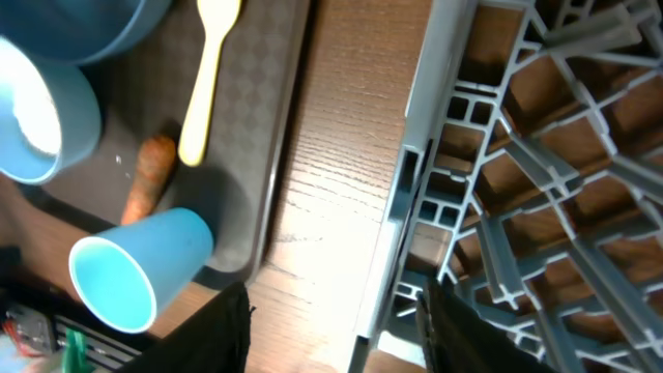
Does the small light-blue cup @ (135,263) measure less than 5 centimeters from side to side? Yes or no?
no

